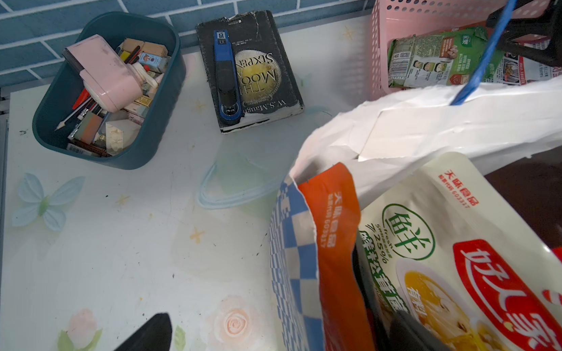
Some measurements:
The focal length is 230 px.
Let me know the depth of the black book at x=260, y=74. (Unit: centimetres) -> 41.1 centimetres or so.
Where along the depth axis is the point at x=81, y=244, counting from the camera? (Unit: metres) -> Depth: 0.339 metres.
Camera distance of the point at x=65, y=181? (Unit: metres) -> It's about 0.368 metres away.
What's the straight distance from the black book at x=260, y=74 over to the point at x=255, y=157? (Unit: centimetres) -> roughly 14.3 centimetres
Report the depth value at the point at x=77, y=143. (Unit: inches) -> That's 14.1 inches.
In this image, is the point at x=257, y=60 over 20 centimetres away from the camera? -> yes
